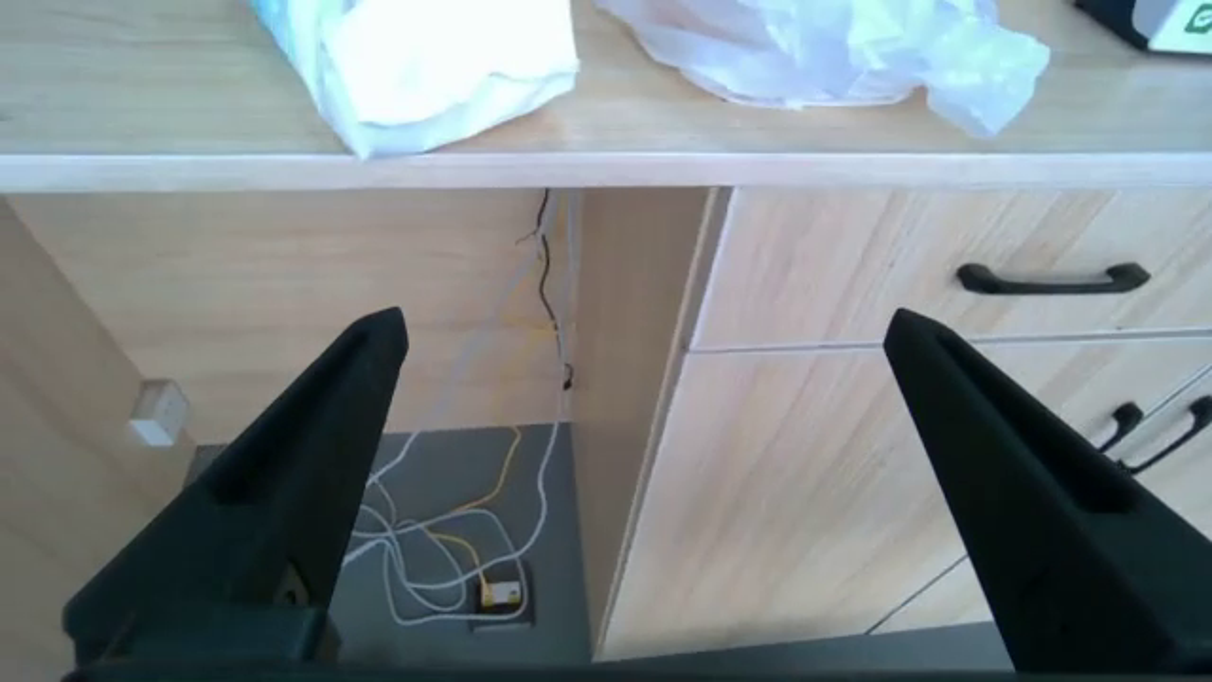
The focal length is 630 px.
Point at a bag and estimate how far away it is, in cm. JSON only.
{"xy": [777, 53], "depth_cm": 30.9}
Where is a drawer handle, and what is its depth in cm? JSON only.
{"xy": [1125, 275], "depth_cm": 40.3}
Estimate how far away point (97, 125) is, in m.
0.286
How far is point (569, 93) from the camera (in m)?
0.329
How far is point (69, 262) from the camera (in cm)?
86.6
